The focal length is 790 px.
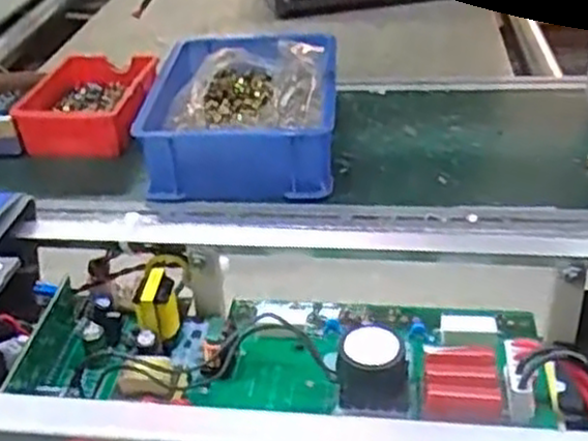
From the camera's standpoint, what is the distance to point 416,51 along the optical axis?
122.8 centimetres

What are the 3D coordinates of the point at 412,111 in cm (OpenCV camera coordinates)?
(15.4, -14.2, 103.3)

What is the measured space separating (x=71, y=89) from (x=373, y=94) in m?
0.408

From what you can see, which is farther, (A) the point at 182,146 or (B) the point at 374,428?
(A) the point at 182,146

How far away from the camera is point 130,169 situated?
0.948 metres

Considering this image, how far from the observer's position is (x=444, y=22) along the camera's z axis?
132.9 centimetres

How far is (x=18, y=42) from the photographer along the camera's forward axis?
4.656ft

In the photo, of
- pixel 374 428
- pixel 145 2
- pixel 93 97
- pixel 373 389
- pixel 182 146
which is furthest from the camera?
pixel 145 2

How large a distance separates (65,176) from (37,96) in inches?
4.55

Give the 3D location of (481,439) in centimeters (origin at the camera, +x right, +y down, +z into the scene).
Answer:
(6.0, 7.0, 25.4)

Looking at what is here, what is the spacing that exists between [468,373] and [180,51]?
2.686 ft

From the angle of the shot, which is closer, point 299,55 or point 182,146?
point 182,146

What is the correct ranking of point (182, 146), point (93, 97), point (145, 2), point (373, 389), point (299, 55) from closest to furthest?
1. point (373, 389)
2. point (182, 146)
3. point (299, 55)
4. point (93, 97)
5. point (145, 2)

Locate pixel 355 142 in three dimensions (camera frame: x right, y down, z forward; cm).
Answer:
(7.4, -9.4, 95.4)

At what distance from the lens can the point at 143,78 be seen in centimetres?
103.1

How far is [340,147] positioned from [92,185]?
0.307m

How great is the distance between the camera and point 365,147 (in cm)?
94.3

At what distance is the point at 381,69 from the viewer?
3.832ft

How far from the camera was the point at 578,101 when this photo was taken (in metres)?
1.027

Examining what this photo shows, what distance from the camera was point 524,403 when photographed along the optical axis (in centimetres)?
29.9

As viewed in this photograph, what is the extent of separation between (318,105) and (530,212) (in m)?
0.246

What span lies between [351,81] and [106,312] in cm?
81.8

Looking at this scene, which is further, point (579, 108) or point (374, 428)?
point (579, 108)
